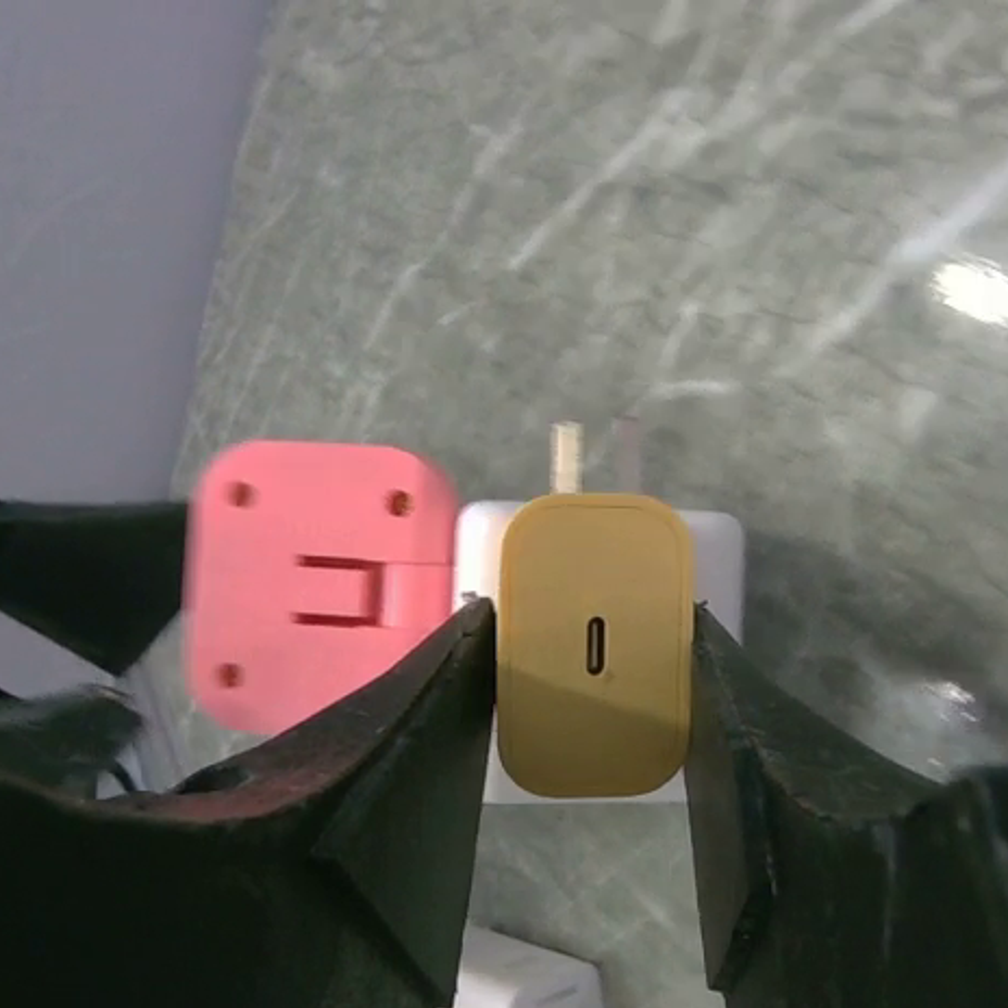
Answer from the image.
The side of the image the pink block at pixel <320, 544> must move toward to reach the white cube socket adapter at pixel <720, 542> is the right.
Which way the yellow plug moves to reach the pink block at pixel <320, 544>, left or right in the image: left.
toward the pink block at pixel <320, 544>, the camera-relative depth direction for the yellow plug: farther
